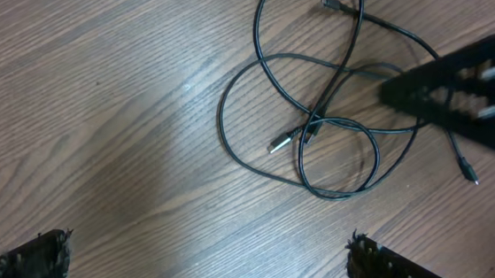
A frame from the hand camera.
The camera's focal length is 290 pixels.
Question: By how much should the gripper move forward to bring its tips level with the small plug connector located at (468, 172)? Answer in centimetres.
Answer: 24.7

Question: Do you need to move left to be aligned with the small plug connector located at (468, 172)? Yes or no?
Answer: no

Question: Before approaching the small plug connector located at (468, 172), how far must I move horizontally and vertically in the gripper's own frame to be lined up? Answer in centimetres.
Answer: right 33.2, down 12.0

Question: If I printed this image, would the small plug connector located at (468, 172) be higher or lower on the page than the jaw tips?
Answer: higher

